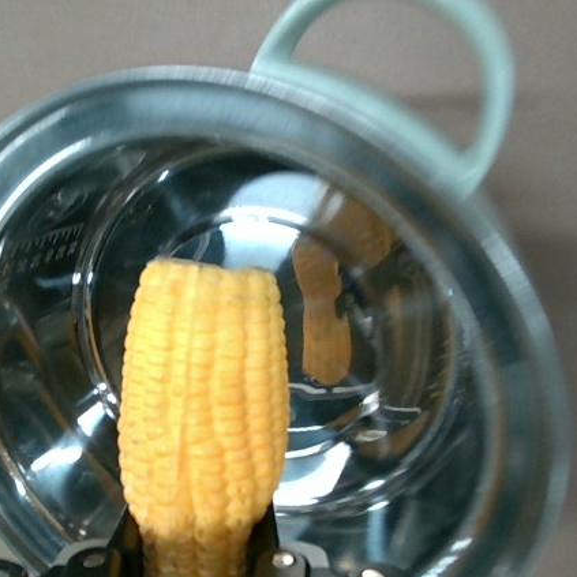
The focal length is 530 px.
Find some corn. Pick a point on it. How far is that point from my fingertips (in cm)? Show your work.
Where the fingertips would meet: at (204, 521), depth ≈ 16.4 cm
Corn: at (203, 392), depth ≈ 12.4 cm
Forward = object depth − fingertip depth = 12.4 − 16.4 = -4.0 cm
Right of the fingertips ≈ 0.2 cm
Down from the fingertips ≈ -4.5 cm
Distance = √(forward² + right² + down²) = √((-4.0)² + 0.2² + (-4.5)²) = 6.0 cm
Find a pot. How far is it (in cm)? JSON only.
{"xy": [416, 253], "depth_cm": 14.6}
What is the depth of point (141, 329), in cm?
12.8
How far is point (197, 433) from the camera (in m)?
0.124
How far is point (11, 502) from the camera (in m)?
0.230
